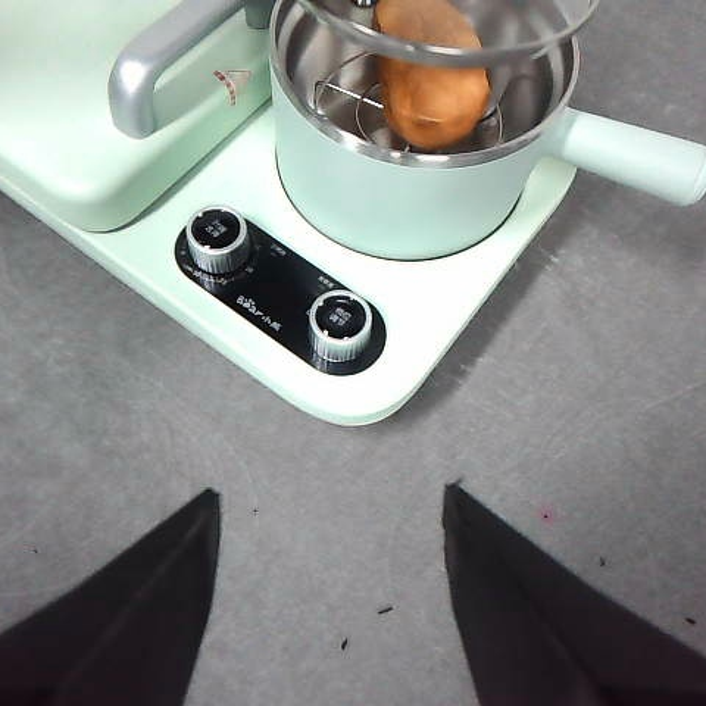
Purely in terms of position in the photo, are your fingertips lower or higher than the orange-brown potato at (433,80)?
Lower
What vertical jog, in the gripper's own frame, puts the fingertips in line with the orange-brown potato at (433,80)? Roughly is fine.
0.08 m up
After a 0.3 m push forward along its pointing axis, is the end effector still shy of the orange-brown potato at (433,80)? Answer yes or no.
No
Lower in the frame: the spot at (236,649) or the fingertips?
The spot at (236,649)
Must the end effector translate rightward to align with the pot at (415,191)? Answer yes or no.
Yes
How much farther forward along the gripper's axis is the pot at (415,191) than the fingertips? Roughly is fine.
0.22 m
